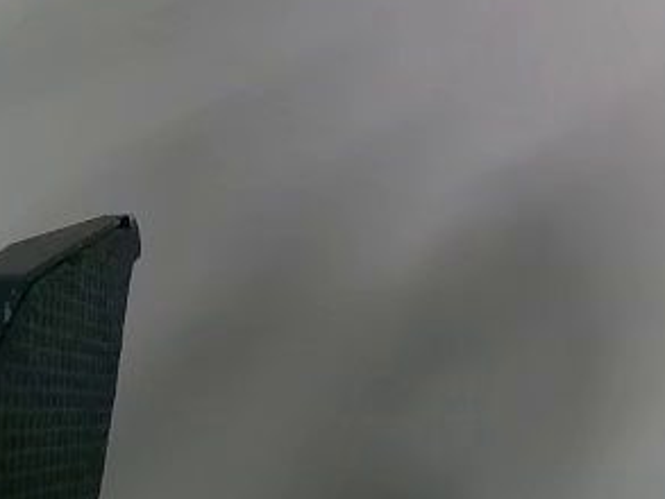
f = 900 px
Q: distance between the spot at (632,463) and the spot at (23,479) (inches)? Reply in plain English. Taking depth into account, the spot at (632,463) and the spot at (23,479) are 3.1 inches apart.
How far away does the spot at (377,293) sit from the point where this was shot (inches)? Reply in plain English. The range from the camera to the spot at (377,293) is 5.2 inches.
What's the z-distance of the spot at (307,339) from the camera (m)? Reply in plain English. Along the camera's viewing axis, the spot at (307,339) is 0.127 metres out.
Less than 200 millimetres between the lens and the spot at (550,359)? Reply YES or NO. YES
